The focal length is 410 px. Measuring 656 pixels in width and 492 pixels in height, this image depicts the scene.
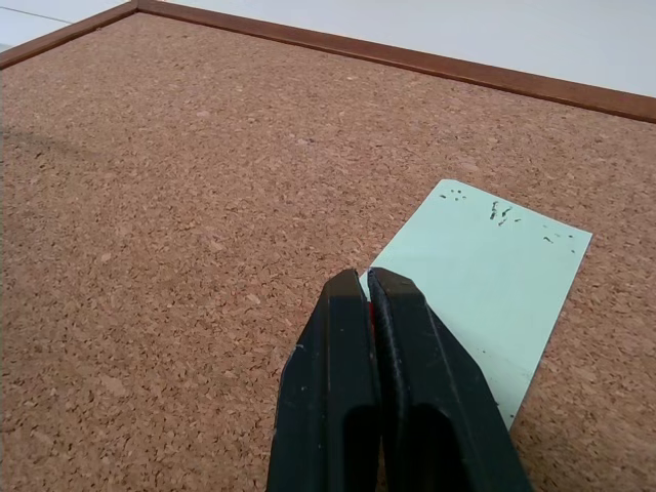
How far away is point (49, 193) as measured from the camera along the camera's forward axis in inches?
5.97

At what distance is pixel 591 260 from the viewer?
0.386 ft

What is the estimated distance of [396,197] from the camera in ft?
0.460

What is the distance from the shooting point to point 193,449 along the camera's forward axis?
8.9 centimetres

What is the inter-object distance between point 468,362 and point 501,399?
0.032 metres

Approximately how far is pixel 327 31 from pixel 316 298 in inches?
8.26

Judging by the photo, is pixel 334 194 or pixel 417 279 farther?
pixel 334 194

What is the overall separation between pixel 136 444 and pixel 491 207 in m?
0.123

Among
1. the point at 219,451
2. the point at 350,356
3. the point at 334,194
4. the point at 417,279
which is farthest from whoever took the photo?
the point at 334,194

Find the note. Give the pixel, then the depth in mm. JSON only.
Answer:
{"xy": [481, 276], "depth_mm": 116}

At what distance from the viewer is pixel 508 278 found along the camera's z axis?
11.5cm

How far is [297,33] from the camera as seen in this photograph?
0.236 meters

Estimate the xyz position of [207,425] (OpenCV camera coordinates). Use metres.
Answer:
(-0.027, 0.041, 0.092)

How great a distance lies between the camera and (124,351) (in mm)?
106

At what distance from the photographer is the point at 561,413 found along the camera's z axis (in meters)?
0.090

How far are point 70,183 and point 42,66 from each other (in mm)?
126

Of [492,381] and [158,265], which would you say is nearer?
[492,381]

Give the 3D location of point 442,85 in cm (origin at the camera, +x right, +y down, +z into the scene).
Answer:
(5.7, -7.7, 19.0)
